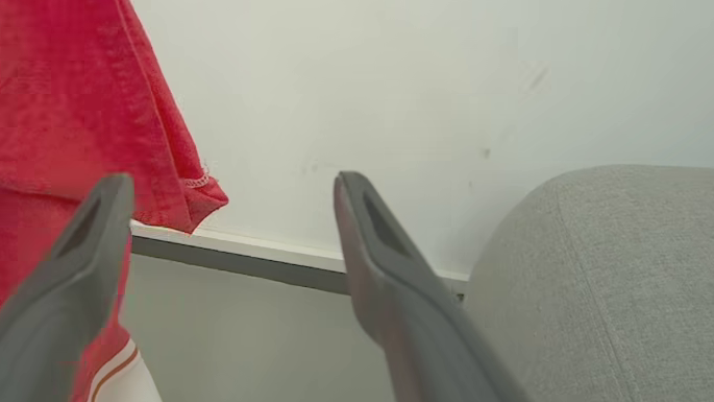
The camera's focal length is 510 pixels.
Which one is farther, camera-wise: the seat seen at (710, 325) or the point at (193, 329)?
the point at (193, 329)
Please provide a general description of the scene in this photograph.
The two fingers of a gripper extend into view in front of a pale, slightly marked wall. Fabric hangs on the left, and a rounded upholstered piece of furniture stands on the right. A strip runs along the base of the wall, above a plain floor.
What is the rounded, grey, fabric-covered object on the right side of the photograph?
Part of an upholstered seat
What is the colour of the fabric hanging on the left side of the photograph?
The fabric is red.
